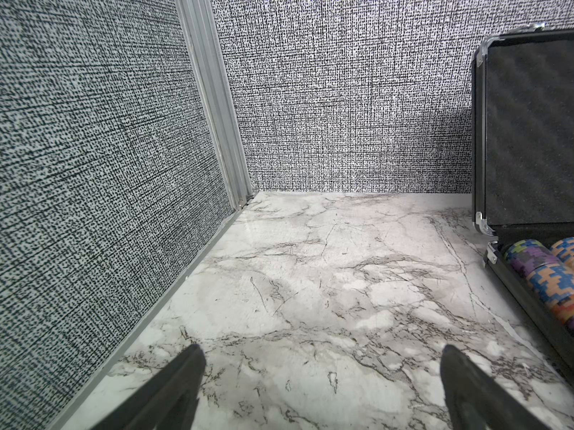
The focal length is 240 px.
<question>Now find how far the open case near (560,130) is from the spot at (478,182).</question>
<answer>9.9 cm</answer>
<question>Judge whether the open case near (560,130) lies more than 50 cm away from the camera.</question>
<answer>no</answer>
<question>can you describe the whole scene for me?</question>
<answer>a white and grey marble-look surface is boxed in by speckled grey fabric-like panels on the left and at the back. on the right there's an open black case with dark foam in the lid and stacks of patterned round chips inside. two blurry dark gripper fingers poke in from the bottom edge.</answer>
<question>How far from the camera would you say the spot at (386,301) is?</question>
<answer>24.3 cm</answer>
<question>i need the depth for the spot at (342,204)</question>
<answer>41.3 cm</answer>
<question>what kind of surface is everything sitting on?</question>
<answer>it's a white surface with grey marble-style veining.</answer>
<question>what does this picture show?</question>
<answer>an open black case with colorful poker-style chips in it sits at the right of a mostly empty marble-patterned surface, with two dark gripper fingers in the foreground.</answer>
